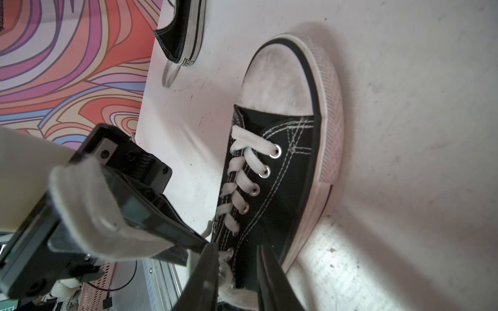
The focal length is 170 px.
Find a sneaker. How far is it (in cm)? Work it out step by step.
Position in the image: (179, 38)
Opposite edges: (158, 41), (200, 45)
Size in the image = sqrt((200 - 158)**2 + (45 - 41)**2) = 42 px
True size ~ 6.0 cm
Distance = focal length * true size / size in the image = 170 * 6.0 / 42 = 24.3 cm
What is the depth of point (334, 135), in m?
0.103
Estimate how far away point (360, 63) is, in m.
0.109
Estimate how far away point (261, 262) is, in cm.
8.1
